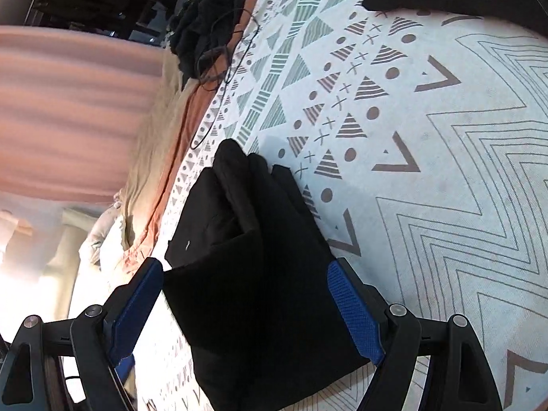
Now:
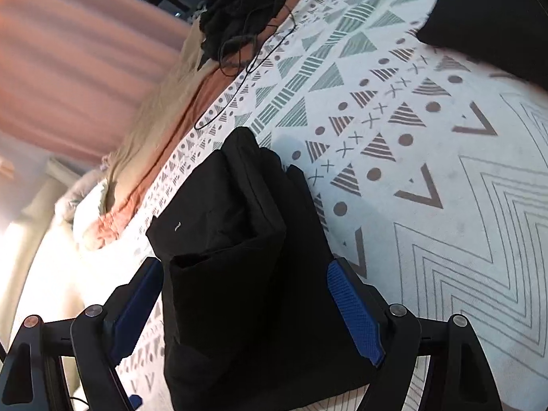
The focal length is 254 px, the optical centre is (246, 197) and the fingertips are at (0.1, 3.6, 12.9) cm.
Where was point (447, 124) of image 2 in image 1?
[410, 86]
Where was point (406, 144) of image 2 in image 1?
[374, 117]
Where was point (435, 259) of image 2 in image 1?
[422, 224]
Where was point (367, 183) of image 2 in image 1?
[346, 165]
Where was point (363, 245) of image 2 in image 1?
[352, 224]
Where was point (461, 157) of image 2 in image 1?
[429, 115]
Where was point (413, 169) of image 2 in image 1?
[385, 140]
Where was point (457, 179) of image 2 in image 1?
[429, 138]
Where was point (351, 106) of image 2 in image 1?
[320, 93]
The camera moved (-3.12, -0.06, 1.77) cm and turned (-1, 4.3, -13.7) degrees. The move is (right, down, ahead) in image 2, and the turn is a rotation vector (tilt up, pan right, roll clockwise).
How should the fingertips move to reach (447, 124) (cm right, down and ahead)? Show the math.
Match in image 1: (410, 86)
Lens distortion: too large to triangulate
Estimated depth ≈ 17.5 cm
Right of the camera ≈ 19.0 cm
Down from the camera ≈ -6.8 cm
Offset = (right, down, depth) − fingertips = (19.0, -6.8, 17.5) − (0.1, 3.6, 12.9) = (18.9, -10.4, 4.6) cm
Would the fingertips close on that exact spot? no
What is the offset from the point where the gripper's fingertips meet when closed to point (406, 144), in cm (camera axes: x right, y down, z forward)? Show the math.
Match in image 1: (374, 117)
Lens distortion: too large to triangulate
Estimated depth ≈ 20.8 cm
Right of the camera ≈ 15.6 cm
Down from the camera ≈ -5.2 cm
Offset = (right, down, depth) − fingertips = (15.6, -5.2, 20.8) − (0.1, 3.6, 12.9) = (15.5, -8.8, 7.9) cm
Would the fingertips close on that exact spot? no
